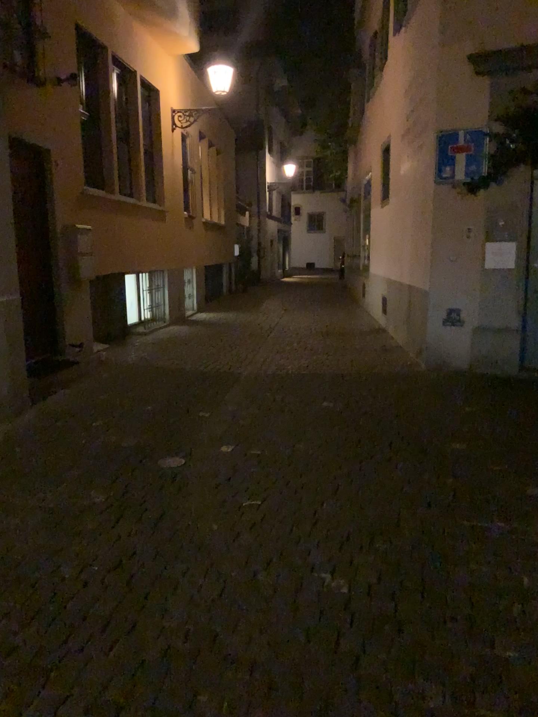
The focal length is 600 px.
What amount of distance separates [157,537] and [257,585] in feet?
2.20

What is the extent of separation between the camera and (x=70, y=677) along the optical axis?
2092 mm

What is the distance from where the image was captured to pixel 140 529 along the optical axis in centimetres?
317

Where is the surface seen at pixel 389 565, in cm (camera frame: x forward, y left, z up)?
(284, -58, -102)

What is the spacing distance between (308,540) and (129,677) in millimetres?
1213

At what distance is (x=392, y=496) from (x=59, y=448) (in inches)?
92.6

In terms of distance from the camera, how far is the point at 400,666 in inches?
86.3

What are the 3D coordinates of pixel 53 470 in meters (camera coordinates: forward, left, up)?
(3.87, 1.39, -0.78)

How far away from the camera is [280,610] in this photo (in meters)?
2.51

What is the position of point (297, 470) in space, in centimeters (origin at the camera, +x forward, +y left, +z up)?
(399, -20, -80)

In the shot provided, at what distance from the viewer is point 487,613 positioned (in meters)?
2.47

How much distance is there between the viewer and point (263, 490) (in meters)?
3.69

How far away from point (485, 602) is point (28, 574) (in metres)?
2.02

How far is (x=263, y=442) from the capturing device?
4531 millimetres

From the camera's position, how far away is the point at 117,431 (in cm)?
469

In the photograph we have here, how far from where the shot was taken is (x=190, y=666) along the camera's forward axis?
7.12 ft
